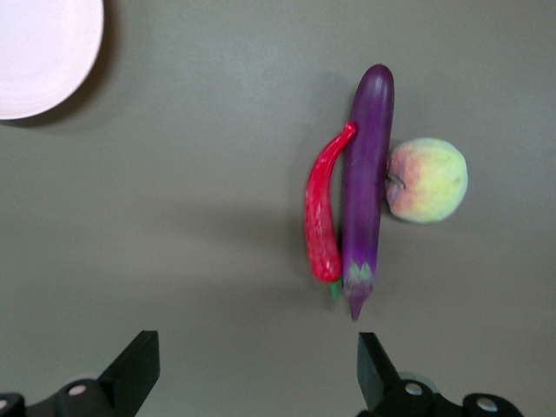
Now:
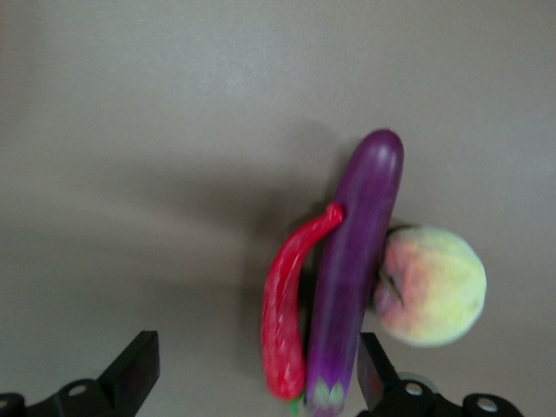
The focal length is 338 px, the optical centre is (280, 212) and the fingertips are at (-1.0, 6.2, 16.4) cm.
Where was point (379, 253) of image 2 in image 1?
[385, 158]
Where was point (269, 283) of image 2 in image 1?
[308, 191]
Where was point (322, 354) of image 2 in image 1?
[352, 240]
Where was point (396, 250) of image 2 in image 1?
[397, 152]
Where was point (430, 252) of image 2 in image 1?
[420, 147]
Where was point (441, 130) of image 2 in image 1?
[427, 68]
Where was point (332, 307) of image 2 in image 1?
[355, 200]
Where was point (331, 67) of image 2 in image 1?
[338, 32]
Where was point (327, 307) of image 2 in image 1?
[352, 202]
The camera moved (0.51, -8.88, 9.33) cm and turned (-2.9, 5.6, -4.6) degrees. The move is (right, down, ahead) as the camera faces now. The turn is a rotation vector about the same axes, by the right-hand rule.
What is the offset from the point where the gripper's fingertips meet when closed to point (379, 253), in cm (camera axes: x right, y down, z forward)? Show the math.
Same point in image 1: (385, 158)
Lens distortion: small
Corrected for the turn = (385, 158) rotated by (2.9, -5.6, 4.6) degrees = (355, 149)
Parallax in y = 149 - 253 = -104 px
Pixels from centre = 149 - 212 = -63 px
Depth = (focal length * move down - pixels from centre * move ahead) / parallax = (338 * (-8.88) - (-63) * 9.33) / (-104) = (-3001.44 - (-587.79)) / (-104) = -2413.65 / (-104) = 23.2 cm
Right of the camera = (x - centre x) * depth / focal length = (379 - 280) * 23.2 / 338 = 6.8 cm
Down from the camera = (y - centre y) * depth / focal length = (253 - 212) * 23.2 / 338 = 2.8 cm
Offset = (right, down, depth) - fingertips = (6.8, 2.8, 23.2) - (-1.0, 6.2, 16.4) = (7.8, -3.4, 6.8) cm
Would closing now pinch that exact spot? no
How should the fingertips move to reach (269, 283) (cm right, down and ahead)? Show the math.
Same point in image 1: (308, 191)
Lens distortion: small
Corrected for the turn = (308, 191) rotated by (2.9, -5.6, 4.6) degrees = (277, 175)
Parallax in y = 175 - 283 = -108 px
Pixels from centre = 175 - 212 = -37 px
Depth = (focal length * move down - pixels from centre * move ahead) / parallax = (338 * (-8.88) - (-37) * 9.33) / (-108) = (-3001.44 - (-345.21)) / (-108) = -2656.23 / (-108) = 24.6 cm
Right of the camera = (x - centre x) * depth / focal length = (269 - 280) * 24.6 / 338 = -0.8 cm
Down from the camera = (y - centre y) * depth / focal length = (283 - 212) * 24.6 / 338 = 5.2 cm
Offset = (right, down, depth) - fingertips = (-0.8, 5.2, 24.6) - (-1.0, 6.2, 16.4) = (0.2, -1.0, 8.2) cm
Would closing now pinch that exact spot? no
